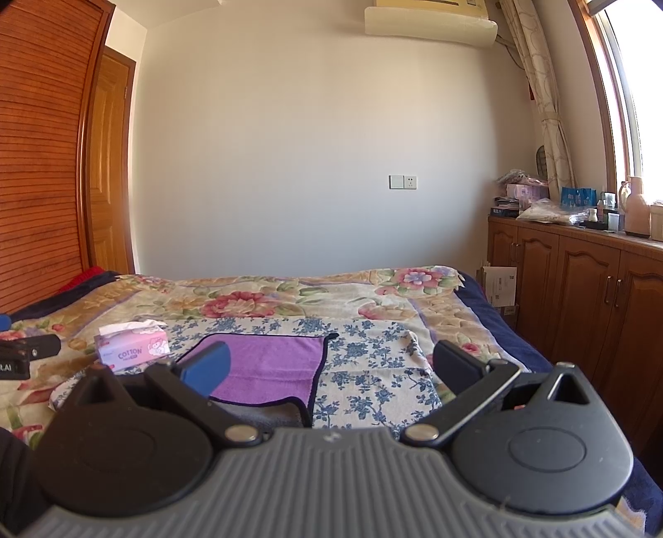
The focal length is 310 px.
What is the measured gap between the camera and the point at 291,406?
0.37 meters

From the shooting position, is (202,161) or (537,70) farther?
(202,161)

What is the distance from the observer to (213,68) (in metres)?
1.65

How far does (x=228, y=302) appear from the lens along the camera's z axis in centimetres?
96.5

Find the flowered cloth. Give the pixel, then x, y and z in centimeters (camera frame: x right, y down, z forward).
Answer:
[373,373], at (6.7, 17.0, 49.0)

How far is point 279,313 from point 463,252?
141.0cm

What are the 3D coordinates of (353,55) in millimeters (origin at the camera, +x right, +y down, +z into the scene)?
(127, -1386, 1617)

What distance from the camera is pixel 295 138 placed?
1756 millimetres

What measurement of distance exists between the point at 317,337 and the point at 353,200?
1.31 metres

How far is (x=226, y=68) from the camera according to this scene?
5.418ft

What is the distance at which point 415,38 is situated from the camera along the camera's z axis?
1.55 metres

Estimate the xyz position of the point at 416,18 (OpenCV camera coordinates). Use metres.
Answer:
(0.501, -1.525, 1.327)

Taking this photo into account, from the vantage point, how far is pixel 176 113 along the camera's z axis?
67.84 inches

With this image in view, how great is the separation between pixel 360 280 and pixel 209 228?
1248mm

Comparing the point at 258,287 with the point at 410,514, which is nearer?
the point at 410,514

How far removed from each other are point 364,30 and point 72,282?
2066 millimetres

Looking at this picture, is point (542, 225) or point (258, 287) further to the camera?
point (542, 225)

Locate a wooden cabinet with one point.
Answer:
(580, 290)

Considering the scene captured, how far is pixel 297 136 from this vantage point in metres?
1.75
